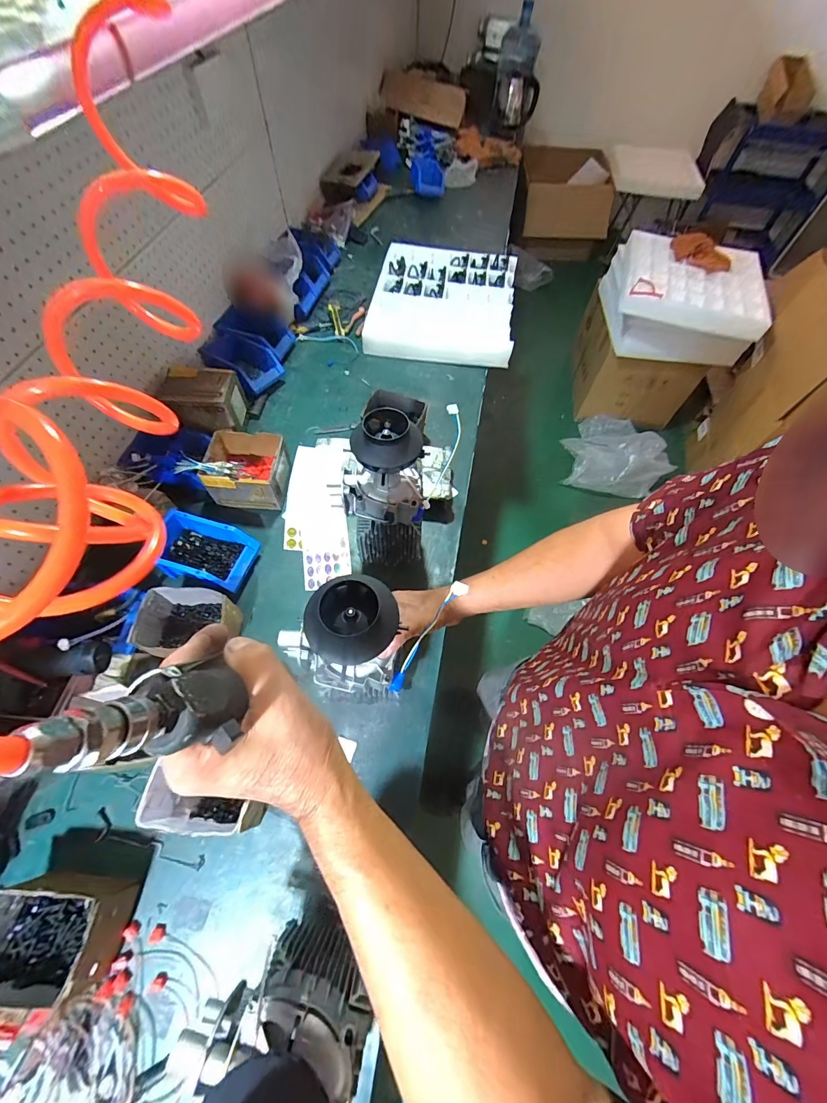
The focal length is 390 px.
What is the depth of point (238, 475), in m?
0.798
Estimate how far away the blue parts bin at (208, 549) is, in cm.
76.3
